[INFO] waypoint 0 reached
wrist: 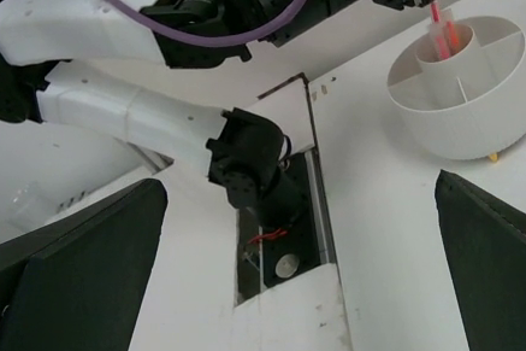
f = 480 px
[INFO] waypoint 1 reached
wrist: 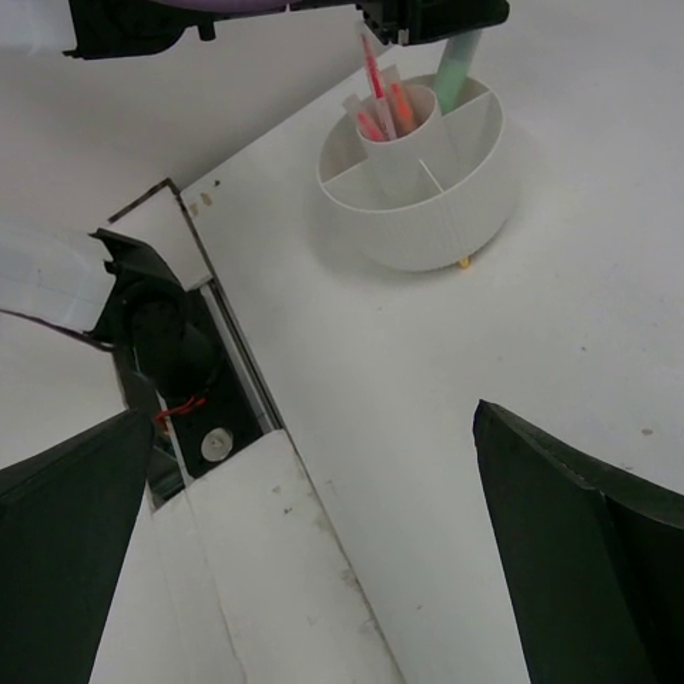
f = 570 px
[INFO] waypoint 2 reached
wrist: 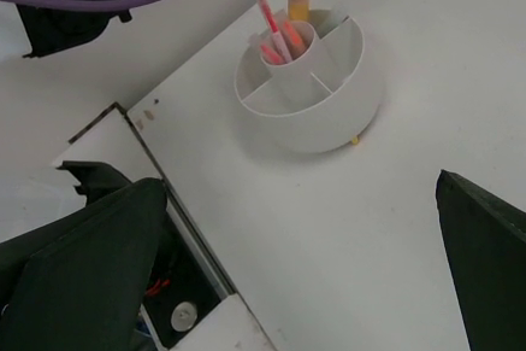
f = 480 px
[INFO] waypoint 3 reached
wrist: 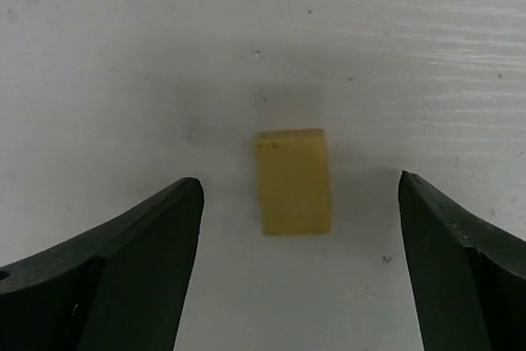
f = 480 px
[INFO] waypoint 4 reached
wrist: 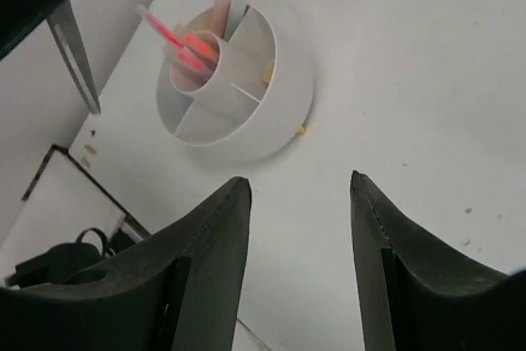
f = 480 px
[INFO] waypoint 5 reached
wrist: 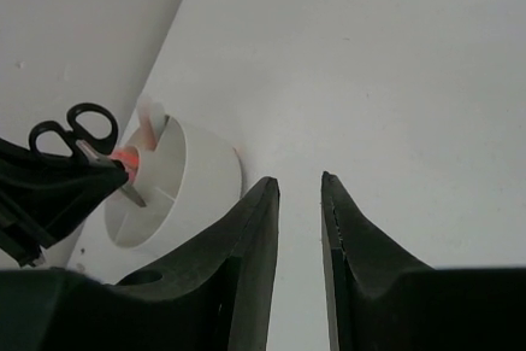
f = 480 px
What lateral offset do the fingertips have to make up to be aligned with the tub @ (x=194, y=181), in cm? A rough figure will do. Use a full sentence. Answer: The left/right gap between the gripper fingers and the tub @ (x=194, y=181) measures 11 centimeters left.
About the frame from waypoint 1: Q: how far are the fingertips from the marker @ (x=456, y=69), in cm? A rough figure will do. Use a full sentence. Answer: From the end effector fingertips to the marker @ (x=456, y=69) it is 35 centimeters.
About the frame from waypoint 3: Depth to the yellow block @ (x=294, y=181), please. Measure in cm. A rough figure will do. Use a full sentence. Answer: In camera coordinates, the yellow block @ (x=294, y=181) has a depth of 15 centimeters.
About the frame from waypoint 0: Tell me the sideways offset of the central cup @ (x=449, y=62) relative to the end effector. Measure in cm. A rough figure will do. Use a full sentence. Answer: The horizontal offset in the image from the tool tip to the central cup @ (x=449, y=62) is 13 centimeters right.
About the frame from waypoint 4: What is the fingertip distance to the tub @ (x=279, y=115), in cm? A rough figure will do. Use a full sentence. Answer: From the fingertips, the distance to the tub @ (x=279, y=115) comes to 30 centimeters.
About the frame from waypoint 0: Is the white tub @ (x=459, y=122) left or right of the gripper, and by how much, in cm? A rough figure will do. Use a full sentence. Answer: With respect to the gripper tips, the lateral displacement of the white tub @ (x=459, y=122) is 14 centimeters right.
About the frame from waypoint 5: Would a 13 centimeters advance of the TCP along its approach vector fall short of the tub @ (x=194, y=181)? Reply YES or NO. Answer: YES
